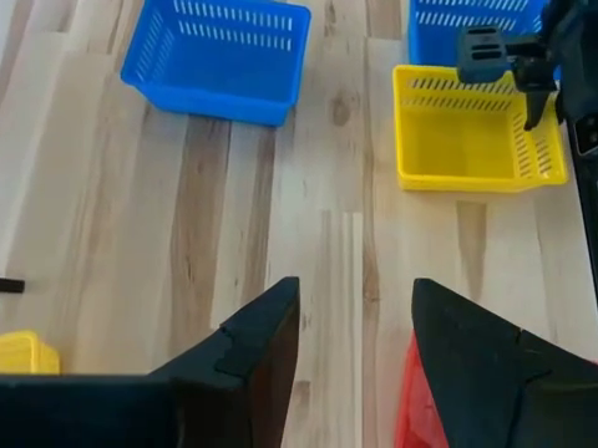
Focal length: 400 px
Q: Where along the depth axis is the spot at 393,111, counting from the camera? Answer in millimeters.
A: 429 millimeters
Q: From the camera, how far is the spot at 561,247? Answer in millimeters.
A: 389 millimeters
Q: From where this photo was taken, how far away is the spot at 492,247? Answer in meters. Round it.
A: 0.39 meters
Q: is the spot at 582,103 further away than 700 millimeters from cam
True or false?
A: false
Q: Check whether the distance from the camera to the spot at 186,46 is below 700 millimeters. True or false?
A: true
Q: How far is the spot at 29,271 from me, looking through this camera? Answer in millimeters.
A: 366 millimeters
